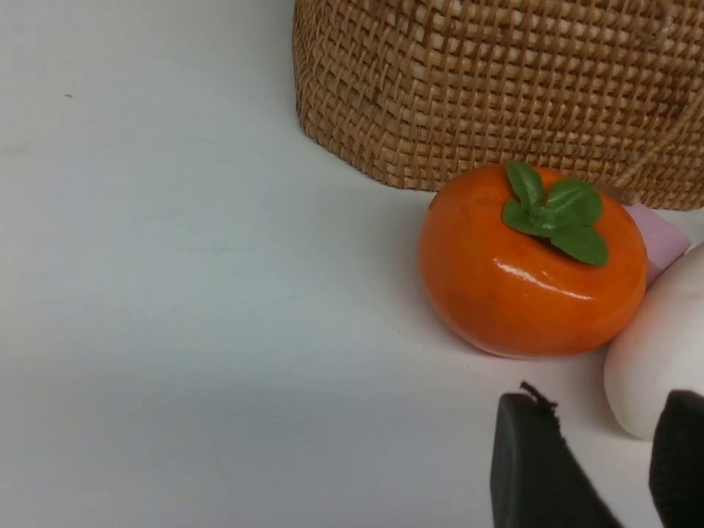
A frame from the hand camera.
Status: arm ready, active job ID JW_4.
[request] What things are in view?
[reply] A woven basket, a persimmon, a rounded white object, a bit of something pink, and black gripper fingers.
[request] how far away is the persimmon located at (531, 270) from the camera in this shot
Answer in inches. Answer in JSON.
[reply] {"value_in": 8.6}
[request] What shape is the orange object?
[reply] It is round and slightly flattened.
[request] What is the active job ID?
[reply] The active job ID is JW_4.
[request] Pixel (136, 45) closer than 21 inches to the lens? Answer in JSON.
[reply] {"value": true}
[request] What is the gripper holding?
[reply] The gripper doesn't appear to be holding anything.
